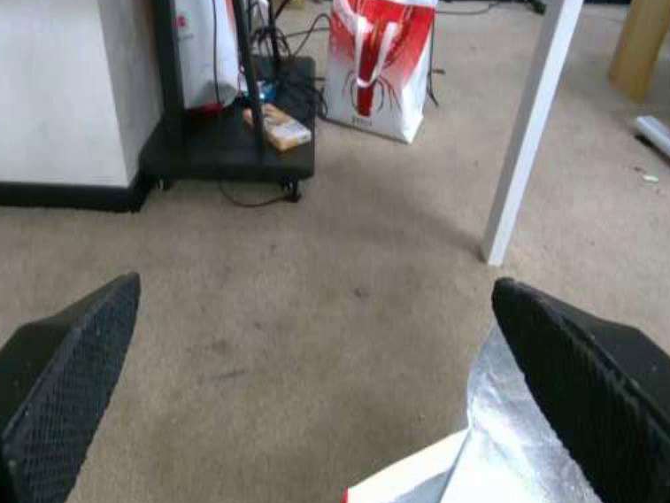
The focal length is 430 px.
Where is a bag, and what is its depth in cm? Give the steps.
Position in the image: (378, 68)
Endpoints: (329, 51), (428, 63)
Size in the image = sqrt((428 - 329)^2 + (63 - 51)^2) = 100 px
Physical size: about 28.4 cm
Depth = focal length * physical size / size in the image = 430 * 28.4 / 100 = 122.1 cm
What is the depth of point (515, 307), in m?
0.11
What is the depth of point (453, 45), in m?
1.99
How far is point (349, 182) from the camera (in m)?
1.11
